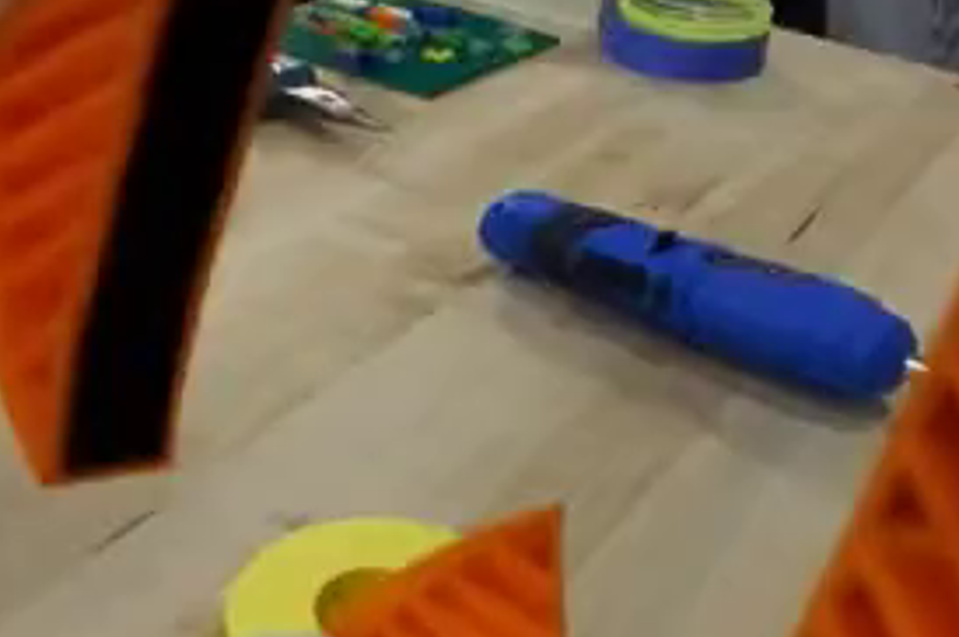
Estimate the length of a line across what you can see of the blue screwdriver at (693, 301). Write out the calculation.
True span ≈ 4.2 cm
Opposite edges: (682, 340), (710, 246)
Apparent span = √((710 − 682)² + (340 − 246)²) = 98 px
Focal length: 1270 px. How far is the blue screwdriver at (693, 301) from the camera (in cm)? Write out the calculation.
Depth = focal length × true span ÷ apparent span = 1270 × 4.2 ÷ 98 = 54.4 cm
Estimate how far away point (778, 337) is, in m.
0.53
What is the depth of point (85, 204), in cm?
17.0
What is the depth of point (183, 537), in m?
0.43
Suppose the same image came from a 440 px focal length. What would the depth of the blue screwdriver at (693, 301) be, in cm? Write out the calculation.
Depth = focal length × true span ÷ apparent span = 440 × 4.2 ÷ 98 = 18.9 cm
